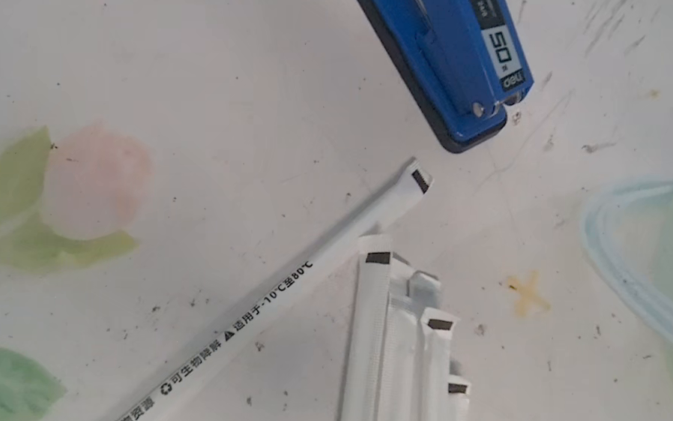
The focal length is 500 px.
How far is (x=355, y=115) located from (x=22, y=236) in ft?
0.48

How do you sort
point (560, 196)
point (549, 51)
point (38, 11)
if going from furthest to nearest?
point (549, 51) → point (560, 196) → point (38, 11)

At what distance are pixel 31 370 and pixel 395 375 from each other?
134 mm

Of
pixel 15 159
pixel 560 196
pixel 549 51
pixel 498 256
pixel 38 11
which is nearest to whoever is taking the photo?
pixel 15 159

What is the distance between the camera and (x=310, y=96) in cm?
23.3

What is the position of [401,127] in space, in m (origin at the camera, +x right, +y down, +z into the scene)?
(0.028, -0.034, 0.243)

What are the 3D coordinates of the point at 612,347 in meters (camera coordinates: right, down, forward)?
(0.127, 0.061, 0.243)

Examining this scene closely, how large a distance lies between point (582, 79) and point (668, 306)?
4.58 inches

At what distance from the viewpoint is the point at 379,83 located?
0.25m

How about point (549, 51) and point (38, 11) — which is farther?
point (549, 51)

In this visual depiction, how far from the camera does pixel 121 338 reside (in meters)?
0.17

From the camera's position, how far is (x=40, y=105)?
0.630 ft

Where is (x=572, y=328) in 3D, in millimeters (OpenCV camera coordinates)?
(107, 52, 240)

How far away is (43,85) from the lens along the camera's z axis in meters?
0.20

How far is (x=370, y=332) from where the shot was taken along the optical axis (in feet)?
0.66

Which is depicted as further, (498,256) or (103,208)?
(498,256)

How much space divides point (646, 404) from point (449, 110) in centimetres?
15.5

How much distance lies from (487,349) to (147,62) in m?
0.19

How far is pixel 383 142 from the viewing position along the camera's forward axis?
0.24 meters

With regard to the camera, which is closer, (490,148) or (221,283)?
(221,283)

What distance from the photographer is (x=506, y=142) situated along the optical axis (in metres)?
0.26

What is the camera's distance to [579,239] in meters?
0.26

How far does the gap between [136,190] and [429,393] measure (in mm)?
139
